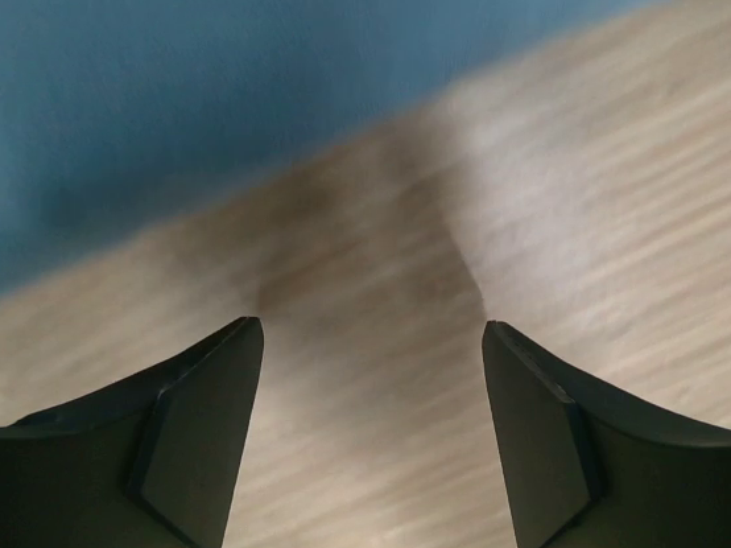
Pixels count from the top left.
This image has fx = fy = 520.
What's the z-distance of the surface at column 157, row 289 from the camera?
15.7 centimetres
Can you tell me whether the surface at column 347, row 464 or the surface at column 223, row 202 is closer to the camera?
the surface at column 223, row 202
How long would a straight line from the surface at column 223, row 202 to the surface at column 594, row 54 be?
10.9 centimetres
